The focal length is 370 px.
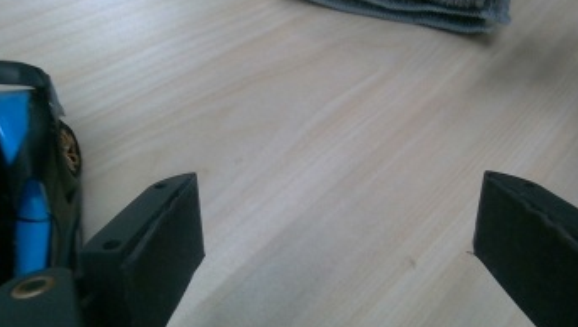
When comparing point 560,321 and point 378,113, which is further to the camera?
point 378,113

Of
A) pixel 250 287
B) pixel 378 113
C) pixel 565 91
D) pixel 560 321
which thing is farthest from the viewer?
pixel 565 91

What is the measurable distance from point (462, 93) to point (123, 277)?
0.660ft

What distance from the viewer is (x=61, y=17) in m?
0.20

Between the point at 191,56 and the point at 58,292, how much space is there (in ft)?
0.52

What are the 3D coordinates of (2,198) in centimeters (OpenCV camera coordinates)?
(-9.0, 1.1, 11.8)

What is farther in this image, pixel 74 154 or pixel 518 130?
pixel 518 130

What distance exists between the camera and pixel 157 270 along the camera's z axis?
0.242 feet

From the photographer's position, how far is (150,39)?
20.2 centimetres

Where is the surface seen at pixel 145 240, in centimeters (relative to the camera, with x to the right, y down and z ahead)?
(-2.7, 1.5, 7.0)

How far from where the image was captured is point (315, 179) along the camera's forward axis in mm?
167

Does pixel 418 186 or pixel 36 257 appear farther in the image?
pixel 418 186

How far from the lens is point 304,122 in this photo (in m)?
0.18

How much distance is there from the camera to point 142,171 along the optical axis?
16.0cm

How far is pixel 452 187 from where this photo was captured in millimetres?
172

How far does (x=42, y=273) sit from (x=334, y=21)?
207mm

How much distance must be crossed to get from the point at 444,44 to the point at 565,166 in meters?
0.10

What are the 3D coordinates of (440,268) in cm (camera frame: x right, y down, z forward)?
(6.4, 4.4, 15.0)

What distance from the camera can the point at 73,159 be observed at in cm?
14.7

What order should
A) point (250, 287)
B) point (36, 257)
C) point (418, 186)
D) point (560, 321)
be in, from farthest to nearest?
1. point (418, 186)
2. point (250, 287)
3. point (36, 257)
4. point (560, 321)

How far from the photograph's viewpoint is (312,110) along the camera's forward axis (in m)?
0.19

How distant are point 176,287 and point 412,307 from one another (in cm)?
9.8

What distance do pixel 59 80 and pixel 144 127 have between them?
51 mm
